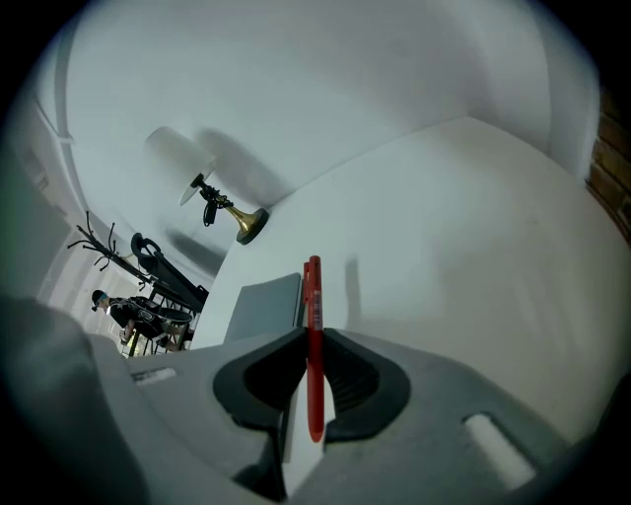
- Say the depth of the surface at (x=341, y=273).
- It's roughly 6.8 in from the lens.
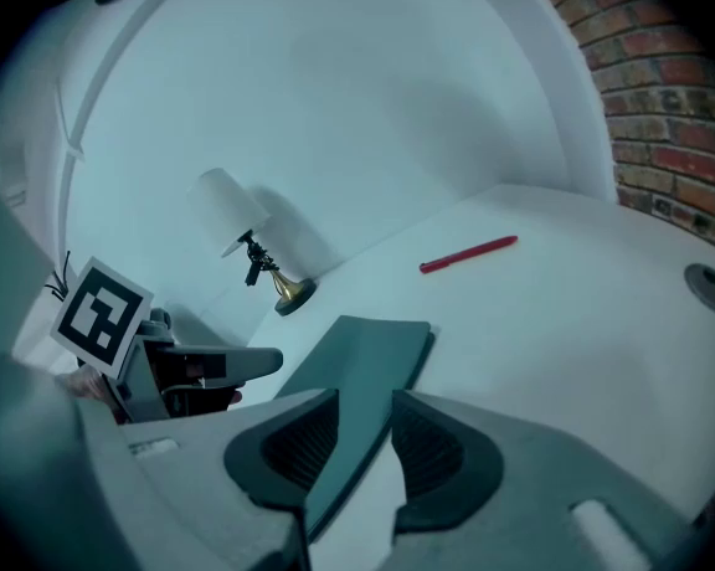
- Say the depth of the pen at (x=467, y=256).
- It's roughly 9.4 in from the lens.
